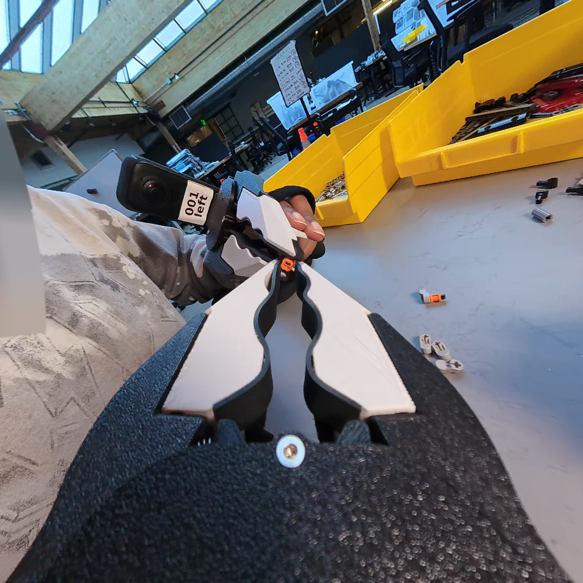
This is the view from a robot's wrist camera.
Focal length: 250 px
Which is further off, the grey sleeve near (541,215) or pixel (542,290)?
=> the grey sleeve near (541,215)
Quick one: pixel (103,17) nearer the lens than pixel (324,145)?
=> no
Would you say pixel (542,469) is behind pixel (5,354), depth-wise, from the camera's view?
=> no
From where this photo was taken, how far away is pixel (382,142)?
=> 0.386 meters
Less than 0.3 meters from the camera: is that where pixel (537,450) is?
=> yes
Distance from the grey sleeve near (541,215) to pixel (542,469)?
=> 0.212 meters
